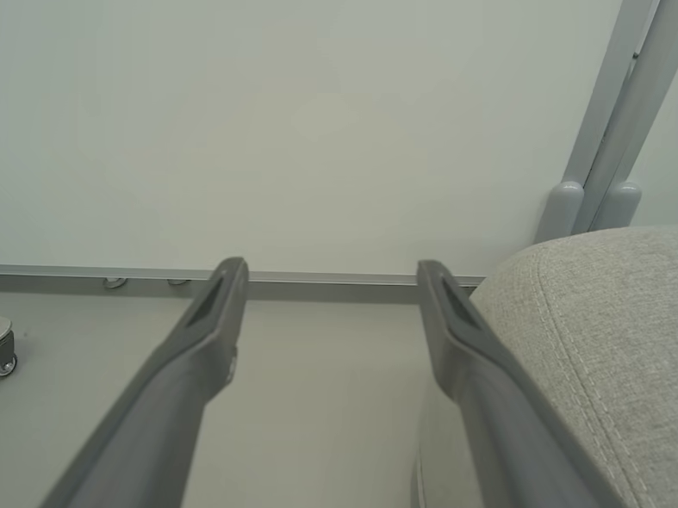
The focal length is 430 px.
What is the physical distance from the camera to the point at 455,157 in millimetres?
499

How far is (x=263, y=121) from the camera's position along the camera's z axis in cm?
47.3

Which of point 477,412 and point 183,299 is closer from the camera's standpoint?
point 477,412

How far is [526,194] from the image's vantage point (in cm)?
52.7

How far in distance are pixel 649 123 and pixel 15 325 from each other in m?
0.898

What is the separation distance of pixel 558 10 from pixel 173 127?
422 millimetres

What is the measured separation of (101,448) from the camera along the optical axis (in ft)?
0.200

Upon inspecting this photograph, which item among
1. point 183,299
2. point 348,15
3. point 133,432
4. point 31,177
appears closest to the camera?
point 133,432

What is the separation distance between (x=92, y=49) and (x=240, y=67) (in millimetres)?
160

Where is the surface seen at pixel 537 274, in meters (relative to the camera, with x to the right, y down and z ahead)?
(0.119, 0.012, 0.261)

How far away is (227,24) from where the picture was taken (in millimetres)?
409

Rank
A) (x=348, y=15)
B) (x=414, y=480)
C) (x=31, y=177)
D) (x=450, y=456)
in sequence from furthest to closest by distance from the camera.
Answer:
(x=31, y=177) → (x=414, y=480) → (x=348, y=15) → (x=450, y=456)

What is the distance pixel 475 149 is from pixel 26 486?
25.05 inches

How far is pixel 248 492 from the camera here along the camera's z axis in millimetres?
456

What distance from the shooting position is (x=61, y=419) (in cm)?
51.3

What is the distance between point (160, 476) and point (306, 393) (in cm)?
50.8

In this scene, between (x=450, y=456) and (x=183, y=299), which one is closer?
(x=450, y=456)

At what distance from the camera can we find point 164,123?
47.5cm

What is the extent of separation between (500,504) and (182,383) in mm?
55

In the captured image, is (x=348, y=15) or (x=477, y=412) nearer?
(x=477, y=412)

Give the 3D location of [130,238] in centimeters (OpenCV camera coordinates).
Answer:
(-29.6, -2.1, 58.3)

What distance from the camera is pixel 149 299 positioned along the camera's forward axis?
0.678m

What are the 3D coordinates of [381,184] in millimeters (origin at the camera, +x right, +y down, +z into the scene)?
(52, -86, 522)
